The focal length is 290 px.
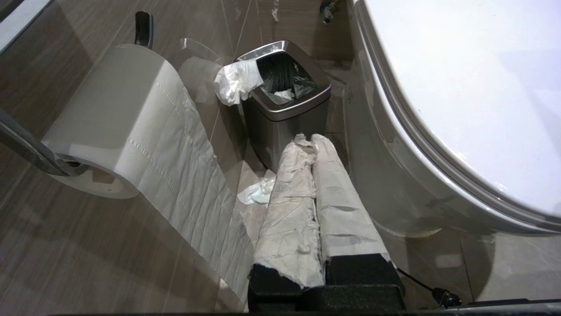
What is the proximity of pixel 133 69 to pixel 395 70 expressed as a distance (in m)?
0.366

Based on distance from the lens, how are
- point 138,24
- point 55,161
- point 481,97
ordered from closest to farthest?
point 55,161 < point 138,24 < point 481,97

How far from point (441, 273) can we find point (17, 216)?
2.398 feet

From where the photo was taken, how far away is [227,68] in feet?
1.911

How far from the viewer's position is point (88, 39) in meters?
0.260

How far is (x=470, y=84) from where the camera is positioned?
39.6 centimetres

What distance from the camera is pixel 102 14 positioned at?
0.274 meters

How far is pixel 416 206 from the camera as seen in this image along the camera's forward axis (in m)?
0.475

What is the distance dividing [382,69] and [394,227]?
358mm

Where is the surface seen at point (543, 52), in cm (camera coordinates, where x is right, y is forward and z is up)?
(38.8, 41.4, 16.5)

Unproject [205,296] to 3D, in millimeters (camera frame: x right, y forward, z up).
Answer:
(-159, 596, -278)

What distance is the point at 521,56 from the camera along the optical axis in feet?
1.359

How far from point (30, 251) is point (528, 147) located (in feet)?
1.710

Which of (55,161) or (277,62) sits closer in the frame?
(55,161)

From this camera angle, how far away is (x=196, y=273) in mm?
542

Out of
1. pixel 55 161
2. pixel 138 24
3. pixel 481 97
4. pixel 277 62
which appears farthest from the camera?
pixel 277 62

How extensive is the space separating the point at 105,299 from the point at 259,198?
500 mm

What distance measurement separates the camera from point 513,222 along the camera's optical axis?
1.120ft

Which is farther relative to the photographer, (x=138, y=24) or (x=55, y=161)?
(x=138, y=24)

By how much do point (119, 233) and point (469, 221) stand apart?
450mm

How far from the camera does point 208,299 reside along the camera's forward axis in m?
0.614

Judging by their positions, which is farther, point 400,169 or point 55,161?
point 400,169

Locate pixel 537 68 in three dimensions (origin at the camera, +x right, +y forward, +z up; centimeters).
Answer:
(36.7, 40.0, 13.7)
